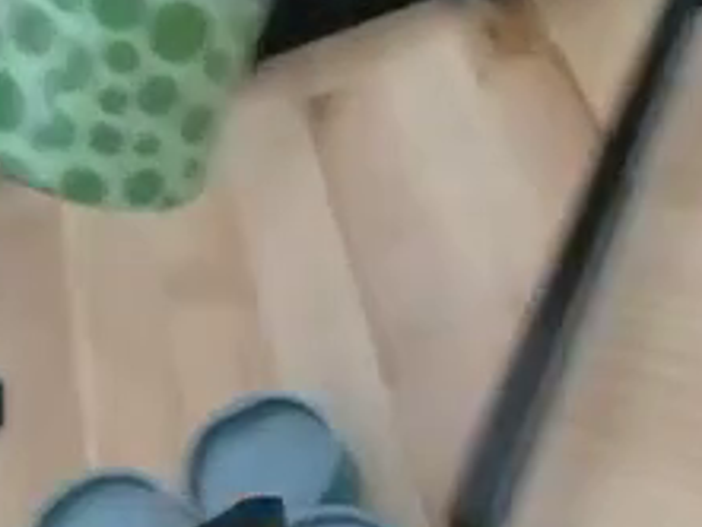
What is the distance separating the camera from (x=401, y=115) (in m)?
0.550

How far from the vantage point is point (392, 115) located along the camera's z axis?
552 millimetres

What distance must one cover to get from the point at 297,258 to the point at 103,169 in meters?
0.268

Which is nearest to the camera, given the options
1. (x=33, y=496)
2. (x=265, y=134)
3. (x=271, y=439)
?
(x=271, y=439)

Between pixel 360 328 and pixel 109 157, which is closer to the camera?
pixel 109 157

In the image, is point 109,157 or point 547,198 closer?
point 109,157

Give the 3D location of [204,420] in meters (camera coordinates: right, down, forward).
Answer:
(-0.064, 0.072, 0.474)

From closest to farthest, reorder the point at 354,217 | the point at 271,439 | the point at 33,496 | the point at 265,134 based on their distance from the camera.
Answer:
the point at 271,439
the point at 33,496
the point at 354,217
the point at 265,134

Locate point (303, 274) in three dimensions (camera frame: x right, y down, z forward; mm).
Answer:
(-21, 6, 507)

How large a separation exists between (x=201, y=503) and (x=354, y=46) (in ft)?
0.935

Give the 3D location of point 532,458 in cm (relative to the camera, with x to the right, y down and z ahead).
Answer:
(4.6, 4.9, 25.2)

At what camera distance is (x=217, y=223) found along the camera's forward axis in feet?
1.785

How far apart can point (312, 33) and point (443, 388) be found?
0.247 metres

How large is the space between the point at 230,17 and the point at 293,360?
259 millimetres

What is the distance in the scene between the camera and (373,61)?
1.901ft

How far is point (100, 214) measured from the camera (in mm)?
574

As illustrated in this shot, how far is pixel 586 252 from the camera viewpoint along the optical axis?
0.808 ft

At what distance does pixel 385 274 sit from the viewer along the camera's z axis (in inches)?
19.37

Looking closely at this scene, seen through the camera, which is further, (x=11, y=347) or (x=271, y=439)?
(x=11, y=347)

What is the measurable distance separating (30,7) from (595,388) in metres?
0.158

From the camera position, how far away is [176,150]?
0.251 m

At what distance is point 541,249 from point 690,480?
242 millimetres

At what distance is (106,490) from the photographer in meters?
0.404
